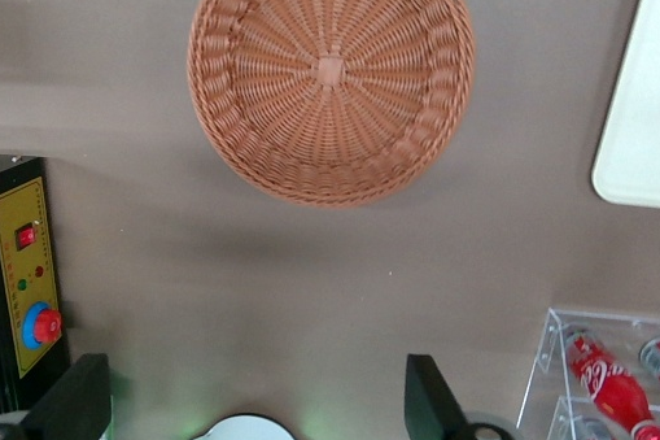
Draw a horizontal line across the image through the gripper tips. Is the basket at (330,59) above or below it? above
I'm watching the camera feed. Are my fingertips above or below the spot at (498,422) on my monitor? above
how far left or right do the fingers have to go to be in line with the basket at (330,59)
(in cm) right by 4.8 cm
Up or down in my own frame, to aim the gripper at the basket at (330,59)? up
